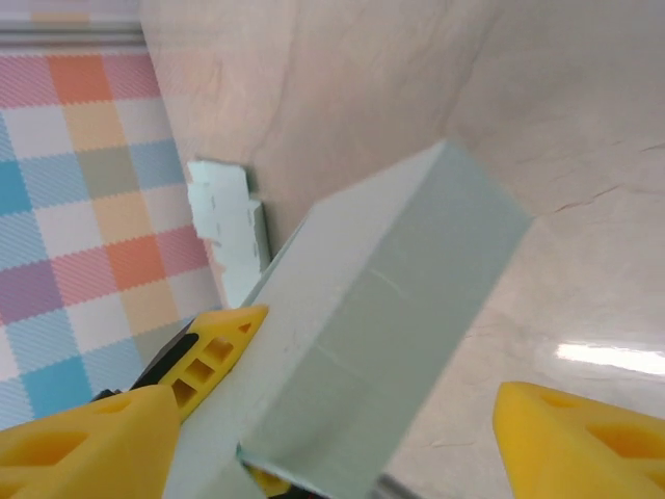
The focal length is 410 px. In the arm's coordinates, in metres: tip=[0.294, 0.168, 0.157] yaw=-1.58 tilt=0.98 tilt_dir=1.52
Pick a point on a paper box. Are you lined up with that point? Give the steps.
Paper box: pixel (405, 312)
Where the gripper would land if lowered straight down: (453, 342)
Gap right in the picture: about -0.010 m
Gap up in the picture: about 0.008 m
Picture right, in the arm's axes = (cos(yaw), sin(yaw)) = (cos(-1.58), sin(-1.58)) = (-0.009, -1.000)
Picture up, in the arm's axes = (-sin(yaw), cos(yaw)) = (1.000, -0.009)
Move = gap right * picture right + gap up * picture up = -0.010 * (-0.009, -1.000) + 0.008 * (1.000, -0.009) = (0.008, 0.010) m
New position = tip + move = (0.294, 0.168) + (0.008, 0.010) = (0.302, 0.178) m
Length of the move = sqrt(0.008^2 + 0.010^2) = 0.013 m
Lined up (within 0.02 m)? 0.013 < 0.02, so yes
